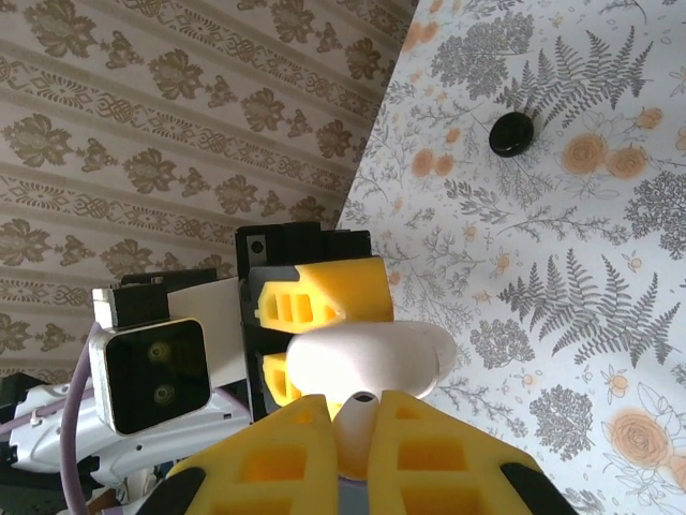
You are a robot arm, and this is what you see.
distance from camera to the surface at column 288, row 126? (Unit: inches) 27.3 inches from the camera.
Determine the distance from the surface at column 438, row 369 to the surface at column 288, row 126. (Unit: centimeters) 63.7 centimeters or so.
